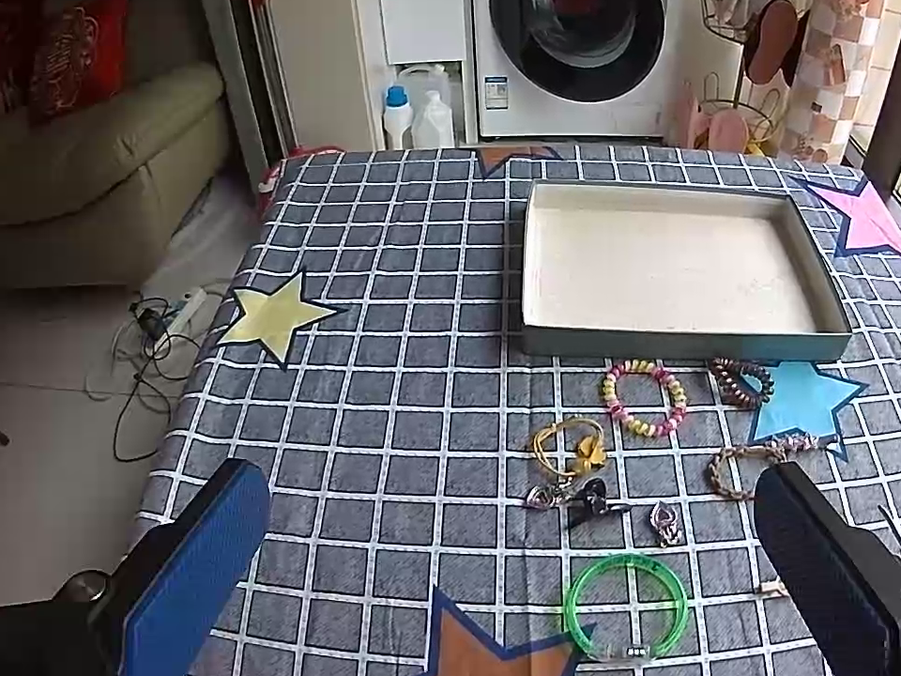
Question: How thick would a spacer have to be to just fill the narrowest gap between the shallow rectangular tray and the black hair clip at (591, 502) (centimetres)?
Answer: roughly 11.6 centimeters

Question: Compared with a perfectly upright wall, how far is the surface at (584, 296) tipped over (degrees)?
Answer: roughly 88°

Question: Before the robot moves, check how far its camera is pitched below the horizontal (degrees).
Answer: roughly 48°

